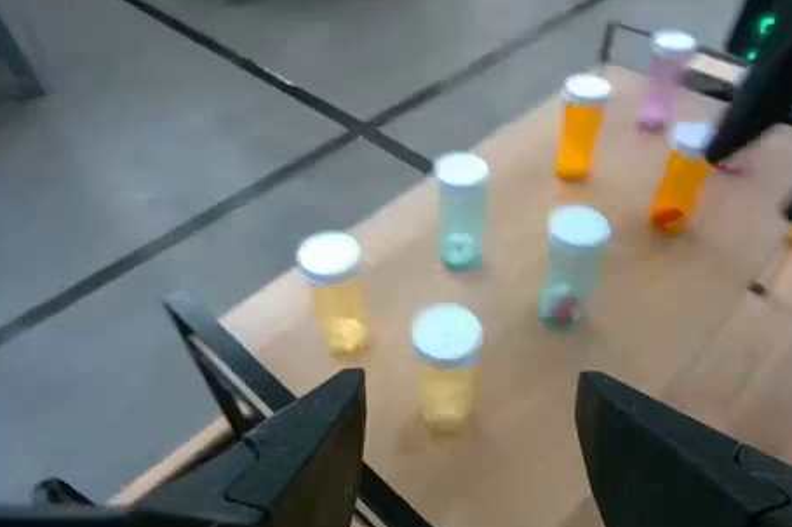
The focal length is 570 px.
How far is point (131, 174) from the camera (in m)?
2.04
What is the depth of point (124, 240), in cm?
181.9
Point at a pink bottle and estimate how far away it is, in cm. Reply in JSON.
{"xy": [672, 42], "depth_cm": 37.2}
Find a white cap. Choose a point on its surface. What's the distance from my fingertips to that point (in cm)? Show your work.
Where the fingertips would meet: pixel (482, 398), depth ≈ 11.0 cm
White cap: pixel (448, 333), depth ≈ 21.2 cm
Ahead = object depth − fingertip depth = 21.2 − 11.0 = 10.2 cm
Right of the fingertips ≈ -0.3 cm
Down from the fingertips ≈ -0.7 cm
Total distance = √(ahead² + right² + down²) = √(10.2² + (-0.3)² + (-0.7)²) = 10.2 cm
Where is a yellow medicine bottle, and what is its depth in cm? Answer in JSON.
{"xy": [328, 254], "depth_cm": 24.0}
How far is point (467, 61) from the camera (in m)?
2.53
